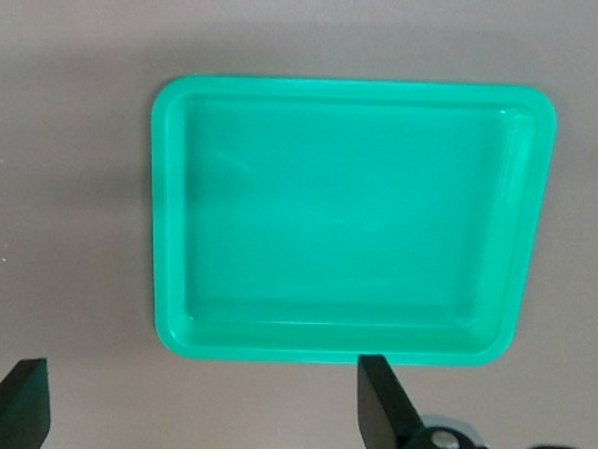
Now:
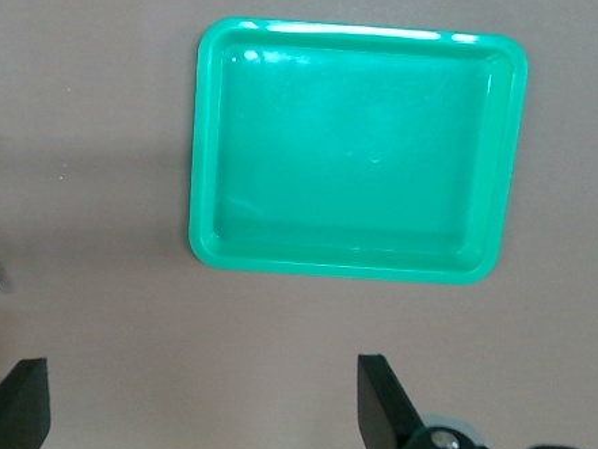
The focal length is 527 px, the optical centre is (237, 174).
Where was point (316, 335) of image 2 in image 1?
[307, 415]
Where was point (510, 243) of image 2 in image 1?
[527, 313]
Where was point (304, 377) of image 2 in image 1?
out of view
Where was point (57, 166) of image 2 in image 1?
out of view
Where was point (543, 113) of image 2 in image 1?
[571, 169]
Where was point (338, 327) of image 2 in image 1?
[331, 406]
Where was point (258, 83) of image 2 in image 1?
[228, 146]
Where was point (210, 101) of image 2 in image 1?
[171, 173]
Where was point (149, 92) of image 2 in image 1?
[98, 161]
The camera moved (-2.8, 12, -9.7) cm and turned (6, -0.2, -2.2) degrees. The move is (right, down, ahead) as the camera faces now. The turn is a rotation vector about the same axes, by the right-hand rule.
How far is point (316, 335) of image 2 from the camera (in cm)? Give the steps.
Match in image 1: (307, 415)
Lens distortion: small
Without the rotation = (307, 415) rotated by (-6, 0.2, 2.2) degrees = (302, 488)
Parallax in y = 488 − 335 = 153 px
Pixels from centre = 488 − 174 = 314 px
Depth = (focal length × move down − pixels from centre × move ahead) / parallax = (527 × 12 − 314 × (-9.7)) / 153 = (6324 − (-3045.8)) / 153 = 9369.8 / 153 = 61.2 cm
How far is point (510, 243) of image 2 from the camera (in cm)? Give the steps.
Match in image 1: (527, 313)
Lens distortion: small
Without the rotation = (527, 313) rotated by (-6, 0.2, 2.2) degrees = (533, 386)
Parallax in y = 386 − 243 = 143 px
Pixels from centre = 386 − 174 = 212 px
Depth = (focal length × move down − pixels from centre × move ahead) / parallax = (527 × 12 − 212 × (-9.7)) / 143 = (6324 − (-2056.4)) / 143 = 8380.4 / 143 = 58.6 cm
